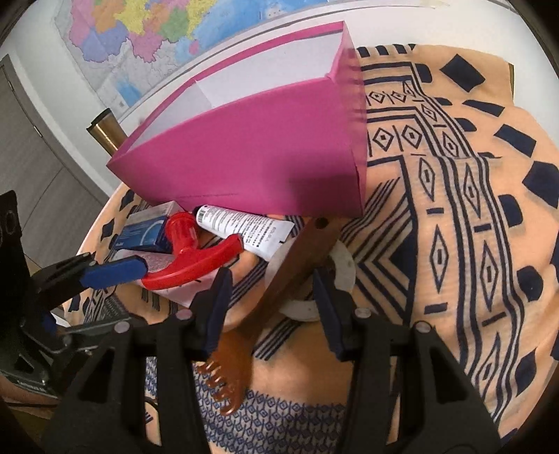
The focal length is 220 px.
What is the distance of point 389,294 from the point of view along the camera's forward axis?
107mm

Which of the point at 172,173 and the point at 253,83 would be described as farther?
the point at 253,83

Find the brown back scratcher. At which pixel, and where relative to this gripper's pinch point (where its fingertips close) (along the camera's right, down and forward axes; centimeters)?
(280, 289), offset (0.4, 0.7, -0.2)

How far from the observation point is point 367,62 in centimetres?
22.6

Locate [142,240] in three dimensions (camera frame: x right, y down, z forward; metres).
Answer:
(-0.144, 0.024, 0.209)

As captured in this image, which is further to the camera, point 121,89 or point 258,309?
point 121,89

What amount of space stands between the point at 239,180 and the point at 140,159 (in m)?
0.11

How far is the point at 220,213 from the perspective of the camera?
7.42 inches

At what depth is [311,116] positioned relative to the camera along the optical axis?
0.09 m

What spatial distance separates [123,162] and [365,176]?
244 mm

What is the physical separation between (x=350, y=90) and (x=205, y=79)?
12.88 inches

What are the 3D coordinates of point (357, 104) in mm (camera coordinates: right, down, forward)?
(65, -86, 135)

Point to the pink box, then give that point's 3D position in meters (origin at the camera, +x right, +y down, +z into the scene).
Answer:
[244,156], at (-0.017, -0.040, 0.132)

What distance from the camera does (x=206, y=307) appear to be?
81 millimetres

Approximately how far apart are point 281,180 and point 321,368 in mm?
121

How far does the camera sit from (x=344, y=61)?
0.10 metres

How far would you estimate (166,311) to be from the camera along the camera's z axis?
168 mm

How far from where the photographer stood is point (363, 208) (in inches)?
5.82

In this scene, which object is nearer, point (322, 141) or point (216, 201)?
point (322, 141)

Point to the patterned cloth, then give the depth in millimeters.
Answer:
(454, 209), 112 millimeters
